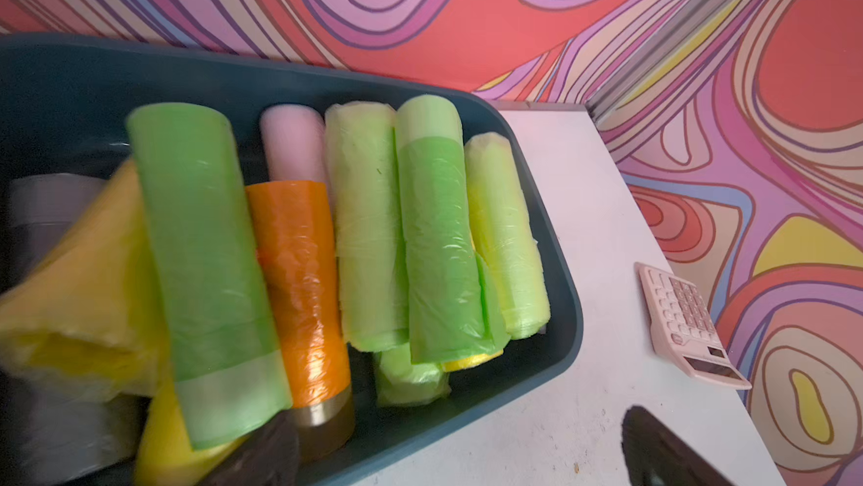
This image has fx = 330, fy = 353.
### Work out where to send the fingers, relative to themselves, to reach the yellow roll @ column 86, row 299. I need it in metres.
About 0.151 m to the left, 0.008 m up and 0.048 m forward.

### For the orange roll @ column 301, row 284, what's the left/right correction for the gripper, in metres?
0.088 m to the left, roughly.

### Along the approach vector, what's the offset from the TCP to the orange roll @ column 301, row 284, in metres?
0.094 m from the fingertips.

